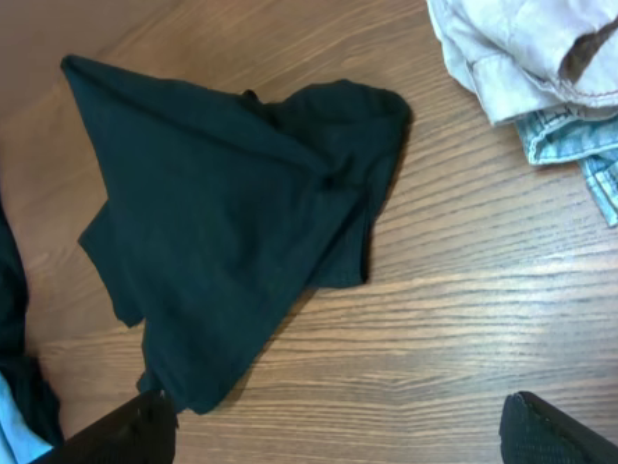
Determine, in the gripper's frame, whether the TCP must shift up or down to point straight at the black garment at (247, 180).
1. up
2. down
2
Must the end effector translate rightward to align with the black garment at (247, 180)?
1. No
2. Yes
1
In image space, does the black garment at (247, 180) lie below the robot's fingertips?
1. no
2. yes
1
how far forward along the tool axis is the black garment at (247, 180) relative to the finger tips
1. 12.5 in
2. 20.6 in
1
